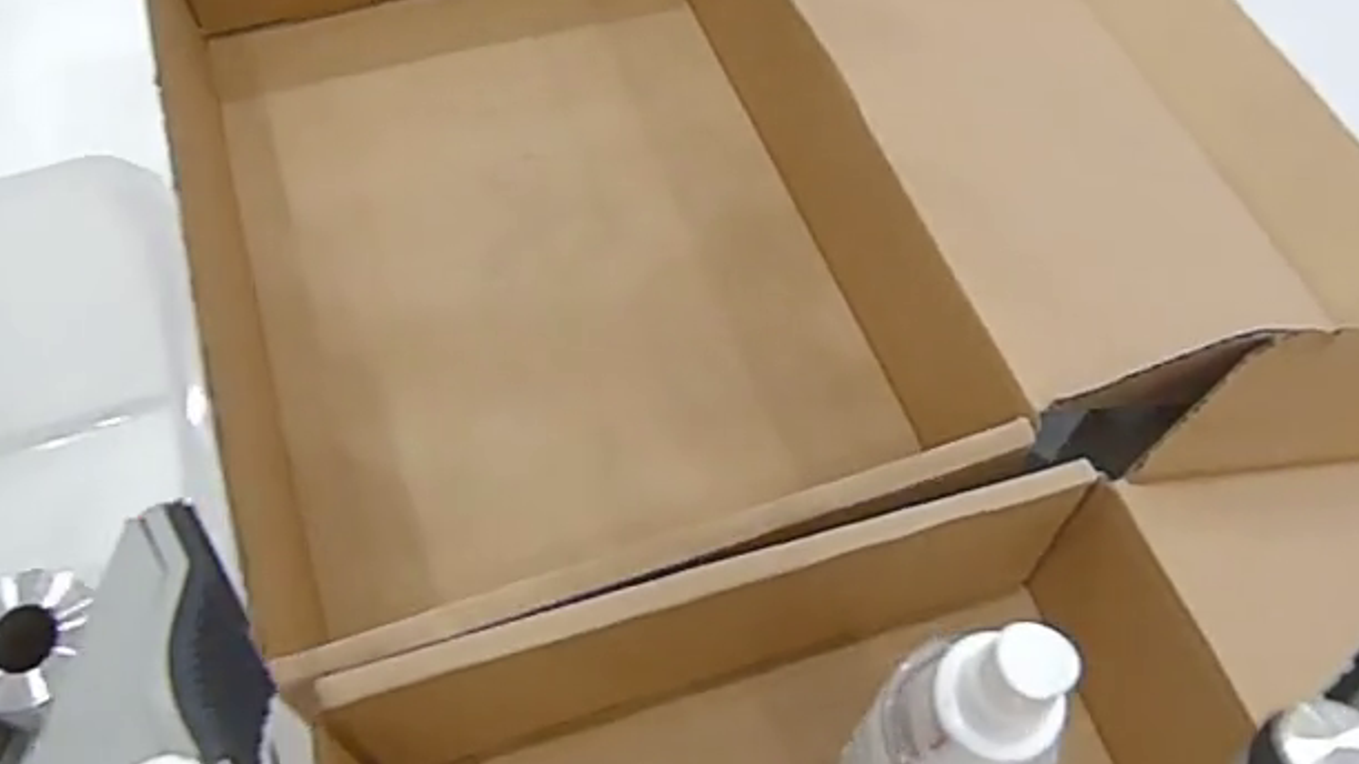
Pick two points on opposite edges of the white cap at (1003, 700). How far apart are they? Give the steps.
Physical size ≈ 2.6 cm
Endpoints: (935, 700), (1066, 700)
Size in pixels = 1066 - 935 = 131 px
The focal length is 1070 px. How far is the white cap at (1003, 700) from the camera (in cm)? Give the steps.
Distance from the camera = focal length × physical size / size in pixels = 1070 × 2.6 / 131 = 21.2 cm
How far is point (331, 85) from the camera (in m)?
0.431
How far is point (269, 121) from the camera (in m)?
0.420
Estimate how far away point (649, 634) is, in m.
0.277
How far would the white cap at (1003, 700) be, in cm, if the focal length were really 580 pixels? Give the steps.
Distance from the camera = focal length × physical size / size in pixels = 580 × 2.6 / 131 = 11.5 cm
